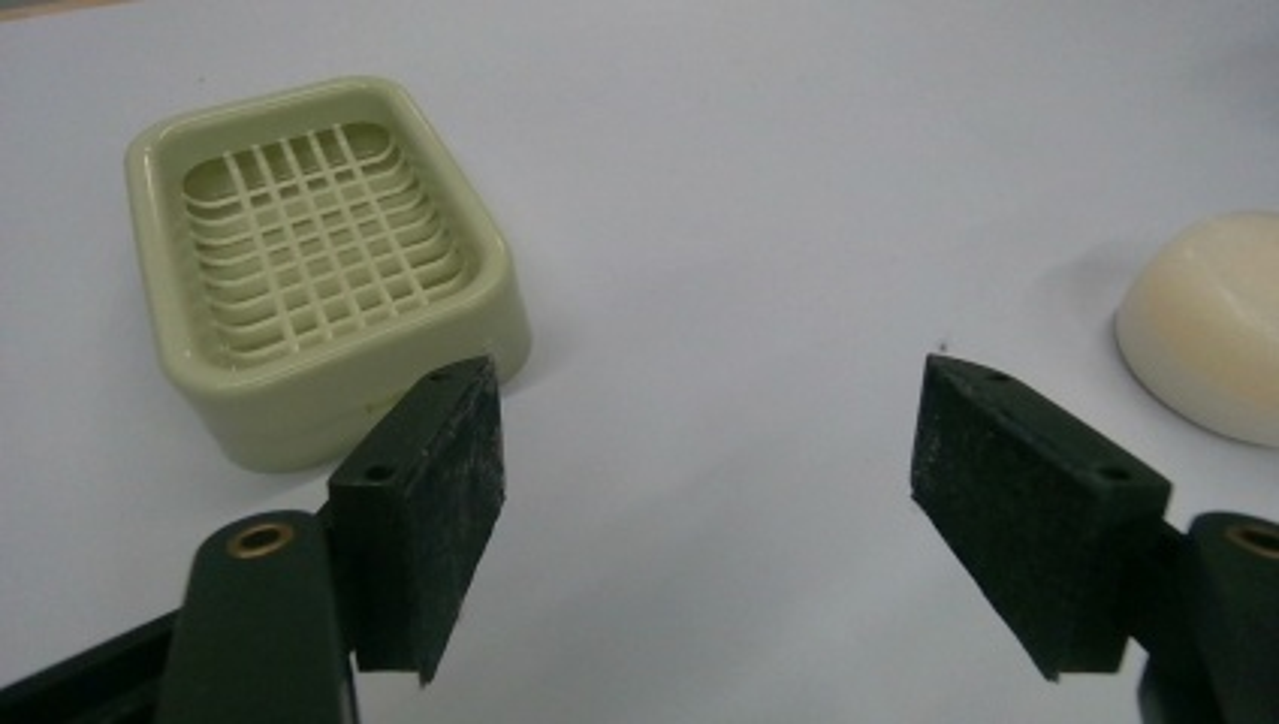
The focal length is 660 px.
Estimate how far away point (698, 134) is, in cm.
26.3
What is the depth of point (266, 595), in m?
0.058
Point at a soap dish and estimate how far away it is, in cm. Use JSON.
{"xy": [327, 254], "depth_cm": 18.9}
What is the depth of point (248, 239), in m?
0.195
